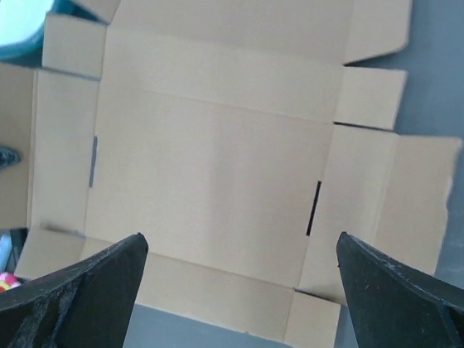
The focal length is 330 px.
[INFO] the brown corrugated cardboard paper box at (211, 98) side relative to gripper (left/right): Left.
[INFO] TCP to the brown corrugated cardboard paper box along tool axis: 22 cm.
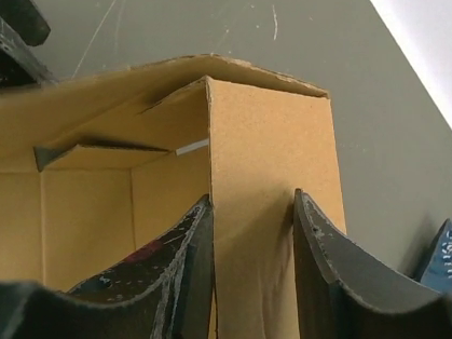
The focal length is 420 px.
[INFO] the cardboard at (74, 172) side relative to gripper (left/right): Left.
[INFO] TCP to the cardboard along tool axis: 8 cm.
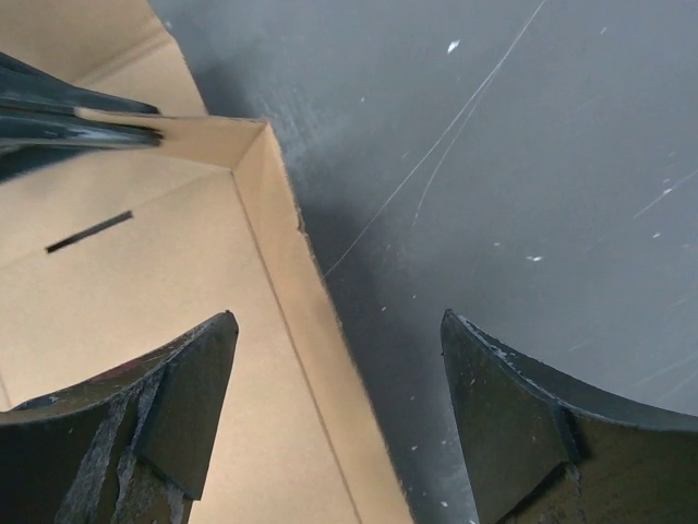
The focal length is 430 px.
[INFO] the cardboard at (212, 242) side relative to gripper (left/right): Left.
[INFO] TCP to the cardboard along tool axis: 7 cm.
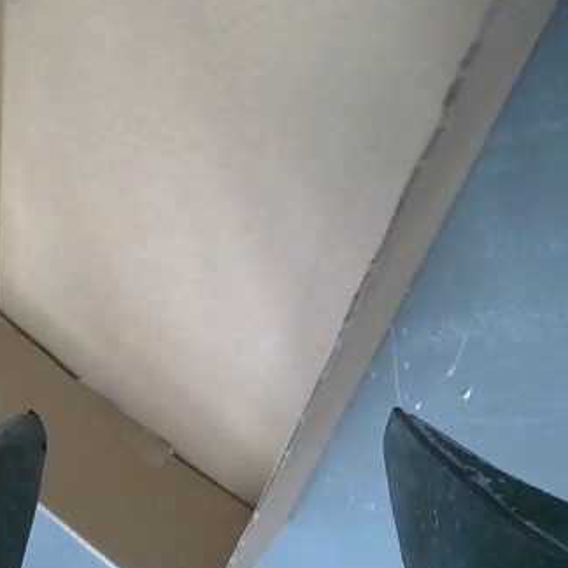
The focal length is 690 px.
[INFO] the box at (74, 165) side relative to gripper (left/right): Left.
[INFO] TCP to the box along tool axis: 14 cm.
